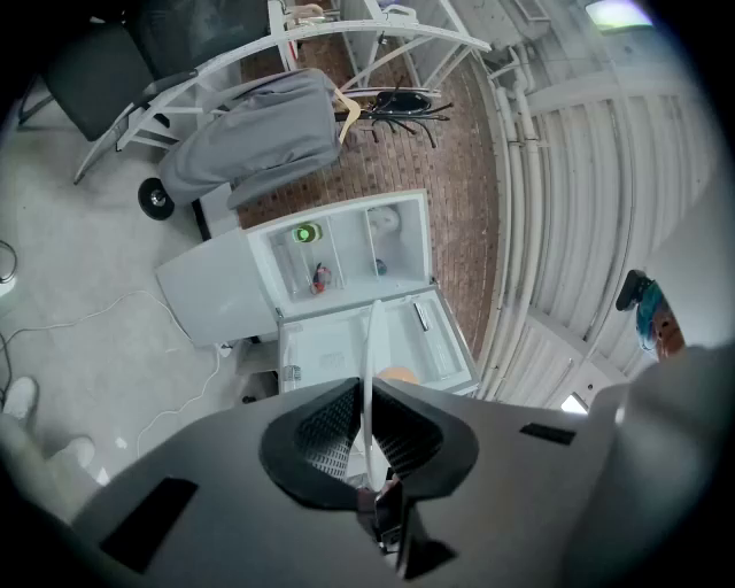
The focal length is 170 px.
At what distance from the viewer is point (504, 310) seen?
1556mm

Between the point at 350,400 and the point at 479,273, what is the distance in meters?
1.75

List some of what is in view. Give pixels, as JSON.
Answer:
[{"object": "plate", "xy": [371, 334]}]

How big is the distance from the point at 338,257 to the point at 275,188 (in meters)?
0.59

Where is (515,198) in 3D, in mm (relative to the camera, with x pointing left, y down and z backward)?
(-1291, -822, -1097)

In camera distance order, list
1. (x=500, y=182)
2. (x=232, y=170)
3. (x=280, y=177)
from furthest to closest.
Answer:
(x=500, y=182)
(x=280, y=177)
(x=232, y=170)

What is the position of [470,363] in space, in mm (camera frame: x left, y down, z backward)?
(-414, 275, -592)

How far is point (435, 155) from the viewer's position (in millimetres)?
1015

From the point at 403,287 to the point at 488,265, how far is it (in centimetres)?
111.9

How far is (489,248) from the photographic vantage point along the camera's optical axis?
52.91 inches

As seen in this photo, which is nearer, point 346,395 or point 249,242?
point 346,395

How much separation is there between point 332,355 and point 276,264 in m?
0.50

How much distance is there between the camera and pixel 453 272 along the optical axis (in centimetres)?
141.1

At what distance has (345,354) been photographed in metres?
0.69

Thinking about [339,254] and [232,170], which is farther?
[339,254]

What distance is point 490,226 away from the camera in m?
1.26

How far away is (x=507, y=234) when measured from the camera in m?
1.27

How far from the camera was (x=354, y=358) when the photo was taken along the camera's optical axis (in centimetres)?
67.5
